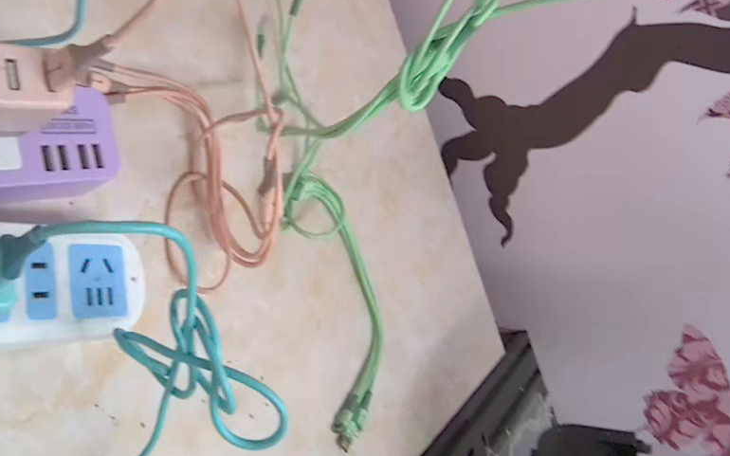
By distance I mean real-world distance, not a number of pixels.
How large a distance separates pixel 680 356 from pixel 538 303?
0.472 ft

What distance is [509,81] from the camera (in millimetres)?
821

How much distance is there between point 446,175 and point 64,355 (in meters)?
0.558

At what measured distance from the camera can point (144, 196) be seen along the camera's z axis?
14.64 inches

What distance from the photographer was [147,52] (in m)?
0.401

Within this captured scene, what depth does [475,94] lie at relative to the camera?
2.762 feet

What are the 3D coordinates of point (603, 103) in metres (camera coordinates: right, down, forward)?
(0.249, -0.134, 0.785)

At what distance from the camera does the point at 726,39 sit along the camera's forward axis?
72.9 centimetres

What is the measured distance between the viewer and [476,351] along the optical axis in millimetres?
742

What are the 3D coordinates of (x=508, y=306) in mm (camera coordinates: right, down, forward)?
(163, 86, 877)

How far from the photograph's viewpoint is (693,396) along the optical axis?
0.812 m

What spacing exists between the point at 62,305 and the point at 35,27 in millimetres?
157

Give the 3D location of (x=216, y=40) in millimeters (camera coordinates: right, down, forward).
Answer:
(-116, -137, 471)

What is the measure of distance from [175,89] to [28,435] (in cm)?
22.4

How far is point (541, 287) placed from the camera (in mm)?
856

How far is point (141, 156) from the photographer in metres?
0.377

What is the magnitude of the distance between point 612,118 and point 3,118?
27.18 inches
